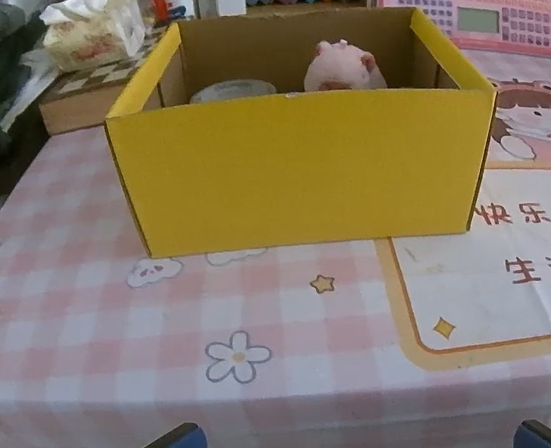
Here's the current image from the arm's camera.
<question>distance camera the yellow cardboard box at pixel [296, 171]</question>
<answer>11.8 inches</answer>
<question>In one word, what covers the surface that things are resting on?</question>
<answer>Tablecloth</answer>
<question>What's the distance to point [15, 289] from the camera position?</question>
<answer>13.5 inches</answer>
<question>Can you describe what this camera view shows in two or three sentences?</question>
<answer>An open yellow cardboard box sits on a pink and white checked tablecloth decorated with flowers, stars and clouds. A pink plush toy and a round, pale object peek out over the front of the box. Behind it are a soft white package on a wooden board at the left and a pink item with rows of buttons printed or set on it at the right.</answer>
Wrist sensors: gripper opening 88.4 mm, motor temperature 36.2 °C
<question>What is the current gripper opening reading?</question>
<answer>88.4 mm</answer>
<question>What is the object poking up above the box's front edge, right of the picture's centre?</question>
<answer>It is a pink plush toy that looks like a pig.</answer>
